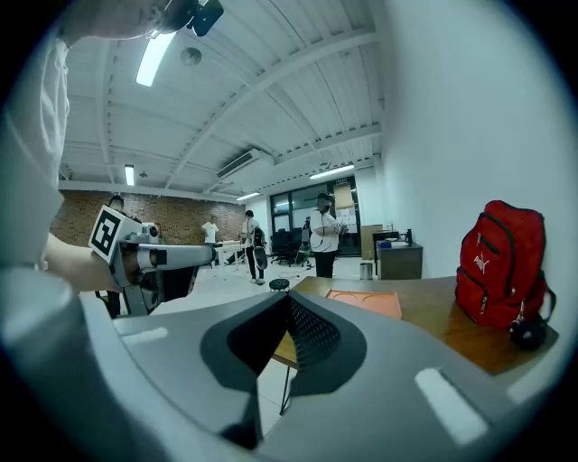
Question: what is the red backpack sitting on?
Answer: the red backpack is sitting on a brown wooden table.

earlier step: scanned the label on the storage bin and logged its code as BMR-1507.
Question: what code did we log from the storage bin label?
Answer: the code logged from the storage bin label was BMR-1507.

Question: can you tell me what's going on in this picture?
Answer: it's a fisheye view from a gripper in a bright white room with a brick wall, showing a table with a bag on it and a few people standing in the background.

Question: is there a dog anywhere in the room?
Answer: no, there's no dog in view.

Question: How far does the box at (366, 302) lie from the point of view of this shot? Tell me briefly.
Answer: Roughly 1.3 ft from the viewpoint.

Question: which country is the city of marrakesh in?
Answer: marrakesh is in morocco.

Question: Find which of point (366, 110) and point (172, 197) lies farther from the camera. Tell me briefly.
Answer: Looks like point (172, 197).

